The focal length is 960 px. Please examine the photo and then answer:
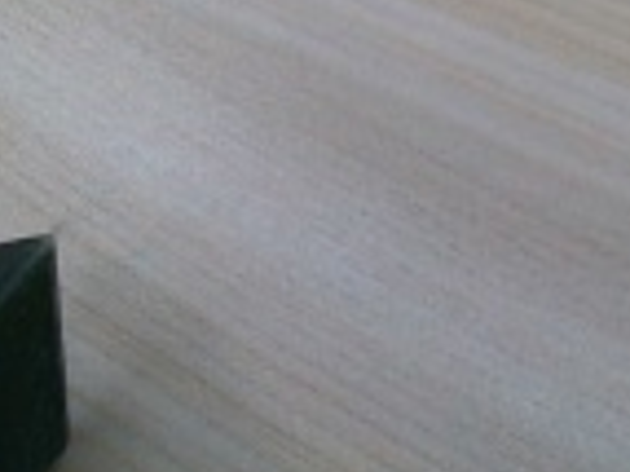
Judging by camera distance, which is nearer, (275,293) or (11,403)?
(11,403)

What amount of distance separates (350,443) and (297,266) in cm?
2.2

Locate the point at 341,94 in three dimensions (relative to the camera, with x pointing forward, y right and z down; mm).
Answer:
(122, 4, -18)

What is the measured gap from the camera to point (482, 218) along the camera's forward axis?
11.3 centimetres

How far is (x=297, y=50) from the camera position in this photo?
0.13 metres

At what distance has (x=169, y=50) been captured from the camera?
0.417 ft

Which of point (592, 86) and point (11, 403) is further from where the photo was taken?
point (592, 86)

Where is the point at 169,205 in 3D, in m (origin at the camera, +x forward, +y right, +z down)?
(0.116, -0.017, -0.004)

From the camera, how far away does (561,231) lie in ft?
0.37

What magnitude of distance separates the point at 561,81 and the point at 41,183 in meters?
0.07

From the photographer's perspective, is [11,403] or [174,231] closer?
[11,403]

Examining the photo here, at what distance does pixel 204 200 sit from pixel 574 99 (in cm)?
4.8

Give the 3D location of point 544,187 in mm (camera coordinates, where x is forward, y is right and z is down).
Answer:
(115, 28, -6)

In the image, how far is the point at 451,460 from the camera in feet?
0.33

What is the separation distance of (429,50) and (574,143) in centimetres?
2.3

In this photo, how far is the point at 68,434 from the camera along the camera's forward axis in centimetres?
10.4

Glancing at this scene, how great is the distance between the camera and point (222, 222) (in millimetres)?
115

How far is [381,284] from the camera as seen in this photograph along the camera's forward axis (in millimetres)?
110

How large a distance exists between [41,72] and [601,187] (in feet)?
0.24

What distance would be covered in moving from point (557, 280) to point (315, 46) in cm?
4.4

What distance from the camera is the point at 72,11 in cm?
13.1
